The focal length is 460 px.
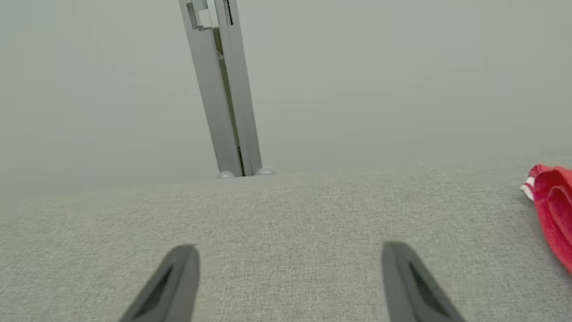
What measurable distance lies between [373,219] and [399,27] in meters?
0.409

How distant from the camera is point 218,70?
0.712 meters

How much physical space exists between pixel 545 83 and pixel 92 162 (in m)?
0.726

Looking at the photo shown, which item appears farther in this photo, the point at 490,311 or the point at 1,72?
the point at 1,72

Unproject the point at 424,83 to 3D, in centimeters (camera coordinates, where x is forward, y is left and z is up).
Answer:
(69.7, -20.3, 11.2)

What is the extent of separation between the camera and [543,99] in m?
0.695

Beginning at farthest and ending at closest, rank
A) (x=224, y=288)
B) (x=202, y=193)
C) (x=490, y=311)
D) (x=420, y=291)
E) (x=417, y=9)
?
(x=417, y=9) > (x=202, y=193) > (x=224, y=288) > (x=490, y=311) > (x=420, y=291)

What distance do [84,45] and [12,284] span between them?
1.578 feet

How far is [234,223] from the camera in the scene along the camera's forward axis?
0.357m

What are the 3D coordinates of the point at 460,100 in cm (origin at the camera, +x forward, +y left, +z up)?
(70.4, -26.0, 8.8)

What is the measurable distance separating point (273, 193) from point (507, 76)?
0.460 metres

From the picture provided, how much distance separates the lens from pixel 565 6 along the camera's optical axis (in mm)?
643

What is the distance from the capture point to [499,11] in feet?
2.135

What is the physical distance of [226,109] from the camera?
0.736m

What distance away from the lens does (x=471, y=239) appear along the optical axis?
303mm

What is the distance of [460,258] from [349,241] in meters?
0.072

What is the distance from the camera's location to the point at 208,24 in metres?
0.686

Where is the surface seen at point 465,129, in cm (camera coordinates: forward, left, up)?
(72.2, -27.7, 4.7)

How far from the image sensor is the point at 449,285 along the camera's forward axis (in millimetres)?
264

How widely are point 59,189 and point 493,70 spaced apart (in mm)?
739

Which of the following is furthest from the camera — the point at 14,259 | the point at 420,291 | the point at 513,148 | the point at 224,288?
the point at 513,148

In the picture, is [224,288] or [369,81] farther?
[369,81]

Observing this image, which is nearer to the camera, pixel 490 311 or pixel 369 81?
pixel 490 311
